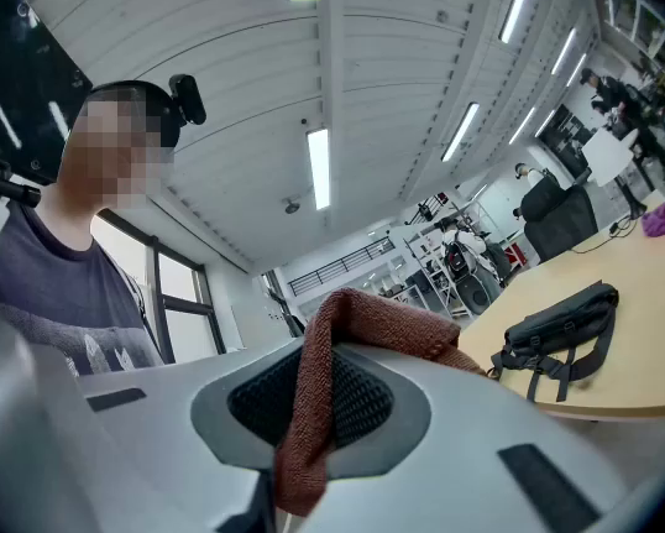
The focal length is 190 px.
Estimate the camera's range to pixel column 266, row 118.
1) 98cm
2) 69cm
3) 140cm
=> 3
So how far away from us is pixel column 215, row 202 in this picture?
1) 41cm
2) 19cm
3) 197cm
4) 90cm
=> 3
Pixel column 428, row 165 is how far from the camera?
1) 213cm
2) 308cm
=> 2
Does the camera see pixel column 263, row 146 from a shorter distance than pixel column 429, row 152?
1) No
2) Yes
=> 2
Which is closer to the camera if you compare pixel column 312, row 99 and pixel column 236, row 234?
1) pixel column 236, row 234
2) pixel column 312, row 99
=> 2
